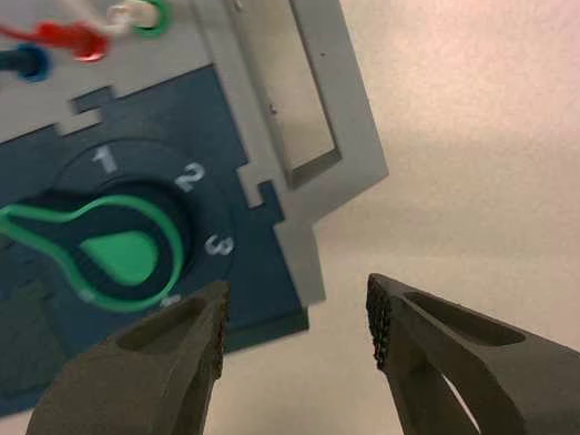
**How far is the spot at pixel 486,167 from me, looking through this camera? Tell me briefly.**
About 10 inches.

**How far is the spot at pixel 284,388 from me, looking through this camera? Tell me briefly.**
About 12 inches.

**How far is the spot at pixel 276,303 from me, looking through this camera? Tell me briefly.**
About 7 inches.

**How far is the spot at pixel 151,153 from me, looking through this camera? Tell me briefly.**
About 7 inches.

